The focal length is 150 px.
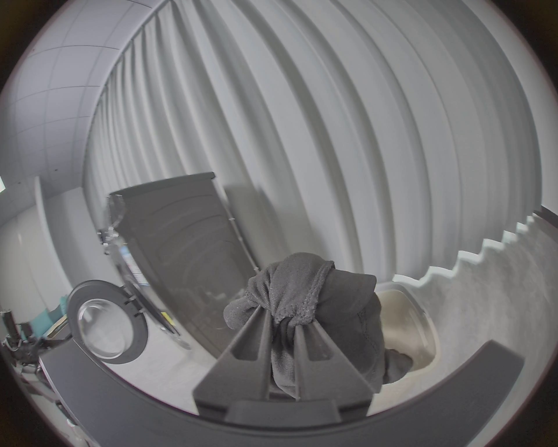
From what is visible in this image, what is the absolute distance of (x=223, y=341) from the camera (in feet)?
1.32

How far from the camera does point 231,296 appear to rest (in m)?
0.51

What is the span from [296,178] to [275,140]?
0.21 metres

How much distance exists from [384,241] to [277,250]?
546mm

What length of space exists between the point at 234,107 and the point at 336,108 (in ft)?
1.44

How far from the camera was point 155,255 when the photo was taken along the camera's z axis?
31.5 cm

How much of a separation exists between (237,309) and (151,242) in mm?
375

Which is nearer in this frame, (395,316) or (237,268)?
(395,316)

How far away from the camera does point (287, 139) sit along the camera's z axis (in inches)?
24.52

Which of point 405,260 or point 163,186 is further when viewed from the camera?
point 405,260

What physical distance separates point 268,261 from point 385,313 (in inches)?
23.80

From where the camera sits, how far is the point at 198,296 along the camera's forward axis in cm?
39.2

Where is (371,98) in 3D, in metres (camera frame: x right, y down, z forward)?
(0.375, -0.509, 0.443)

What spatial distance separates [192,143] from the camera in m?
0.73

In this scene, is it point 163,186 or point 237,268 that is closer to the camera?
point 163,186

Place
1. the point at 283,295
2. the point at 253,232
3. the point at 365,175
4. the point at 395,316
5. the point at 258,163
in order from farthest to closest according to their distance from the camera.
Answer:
the point at 253,232 > the point at 258,163 > the point at 365,175 > the point at 395,316 > the point at 283,295

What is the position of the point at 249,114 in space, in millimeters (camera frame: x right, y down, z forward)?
(-135, -491, 587)

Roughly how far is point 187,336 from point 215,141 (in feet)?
2.71

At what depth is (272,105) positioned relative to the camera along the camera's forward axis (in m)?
0.58

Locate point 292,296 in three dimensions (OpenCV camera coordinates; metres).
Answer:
(0.007, 0.042, 0.079)

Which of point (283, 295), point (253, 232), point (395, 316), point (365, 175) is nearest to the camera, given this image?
point (283, 295)

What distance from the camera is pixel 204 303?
40.0 centimetres

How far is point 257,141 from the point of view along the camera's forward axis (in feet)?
2.03
